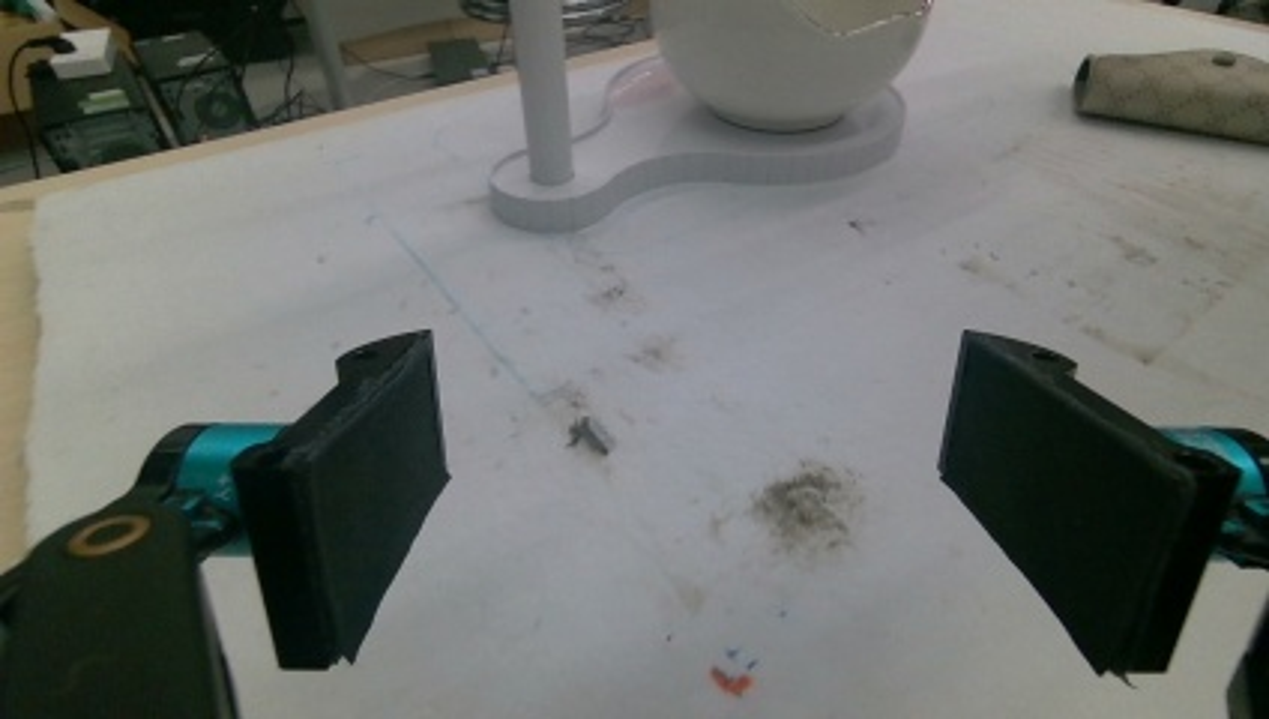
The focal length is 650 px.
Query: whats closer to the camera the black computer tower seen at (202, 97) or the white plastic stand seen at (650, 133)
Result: white plastic stand
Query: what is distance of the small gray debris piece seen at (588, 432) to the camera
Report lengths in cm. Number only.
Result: 20
